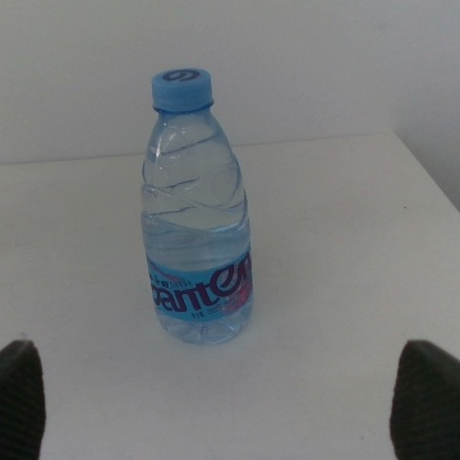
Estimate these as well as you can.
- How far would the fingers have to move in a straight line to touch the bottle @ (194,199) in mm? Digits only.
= 204
